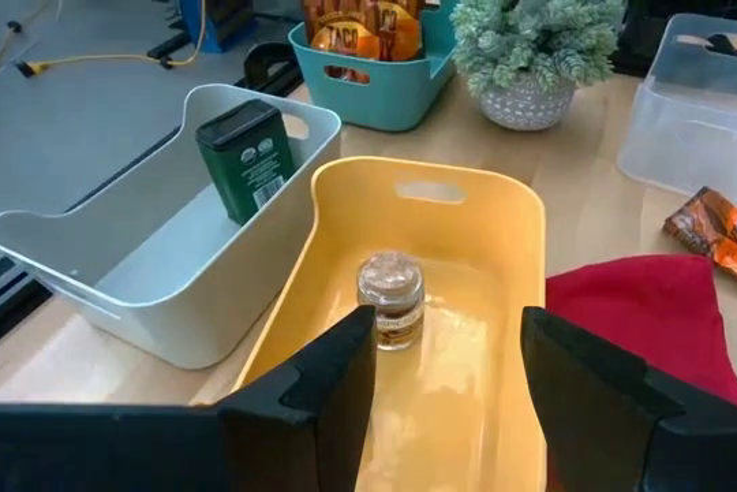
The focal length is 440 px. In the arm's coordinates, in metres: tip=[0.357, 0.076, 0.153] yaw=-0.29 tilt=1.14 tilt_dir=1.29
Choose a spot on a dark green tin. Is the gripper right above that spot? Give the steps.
Dark green tin: pixel (244, 163)
Going straight down, the gripper lands: below the image
Gap right in the image: about -0.121 m
Gap up in the image: about 0.204 m
Image right, in the arm's axes = (cos(yaw), sin(yaw)) = (cos(-0.29), sin(-0.29)) = (0.958, -0.286)
Image up, in the arm's axes = (-sin(yaw), cos(yaw)) = (0.286, 0.958)
Move = gap right * image right + gap up * image up = -0.121 * (0.958, -0.286) + 0.204 * (0.286, 0.958) = (-0.058, 0.230) m
Goal = tip + move = (0.357, 0.076) + (-0.058, 0.230) = (0.299, 0.306) m
Length of the move = sqrt((-0.058)^2 + 0.230^2) = 0.237 m
Lined up (within 0.02 m)? 0.237 >= 0.02, so no
